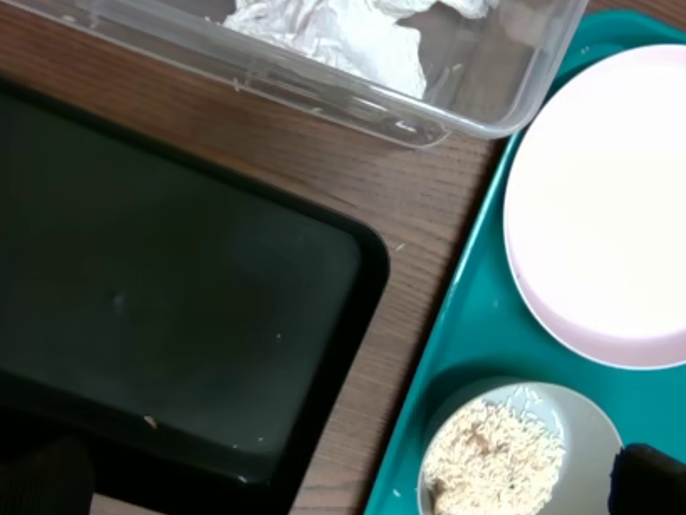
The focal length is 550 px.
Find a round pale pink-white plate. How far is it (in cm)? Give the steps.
Pixel: (660, 187)
Opposite edges: (656, 46), (656, 368)
Size in the image = 368 - 46 = 322 px
Actual size: about 18.8 cm
Distance from the camera = focal length * actual size / size in the image = 550 * 18.8 / 322 = 32.1 cm
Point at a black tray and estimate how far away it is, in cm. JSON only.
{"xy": [77, 287], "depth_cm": 30.8}
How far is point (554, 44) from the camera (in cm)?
21.5
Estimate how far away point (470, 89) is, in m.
0.298
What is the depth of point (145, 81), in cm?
29.6
